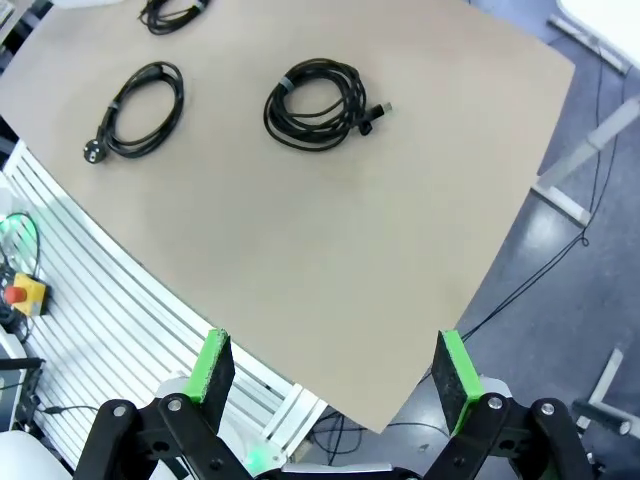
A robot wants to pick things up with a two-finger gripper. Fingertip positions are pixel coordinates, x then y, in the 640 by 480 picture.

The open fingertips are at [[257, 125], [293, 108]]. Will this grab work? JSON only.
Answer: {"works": true}

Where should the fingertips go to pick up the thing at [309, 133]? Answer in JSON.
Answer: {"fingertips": [[320, 92], [368, 68]]}

